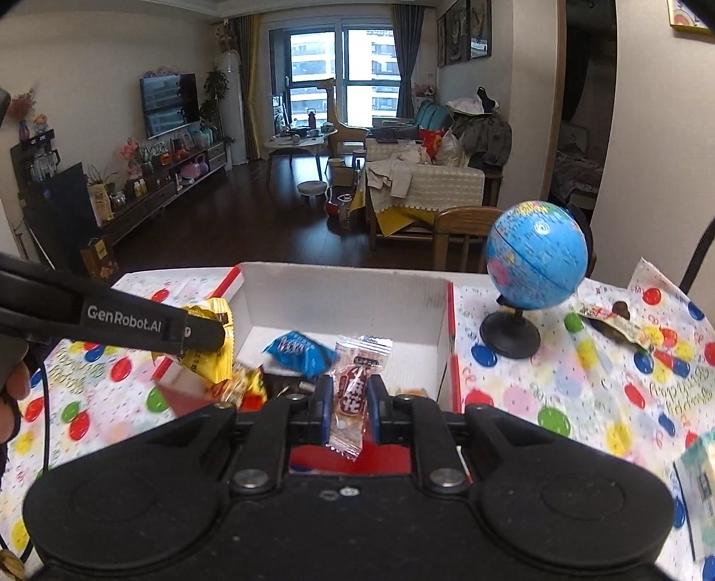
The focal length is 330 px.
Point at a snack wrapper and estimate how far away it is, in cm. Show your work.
Position in the image: (361, 358)
Opposite edges: (333, 449), (366, 337)
Apparent size = sqrt((366 - 333)^2 + (449 - 337)^2) = 117 px
Physical size: about 5.2 cm
Distance = focal length * physical size / apparent size = 330 * 5.2 / 117 = 14.7 cm
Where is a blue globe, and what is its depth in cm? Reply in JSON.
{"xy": [537, 255], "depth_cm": 31.6}
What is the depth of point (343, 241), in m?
2.29
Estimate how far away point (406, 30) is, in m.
3.22
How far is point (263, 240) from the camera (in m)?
2.34
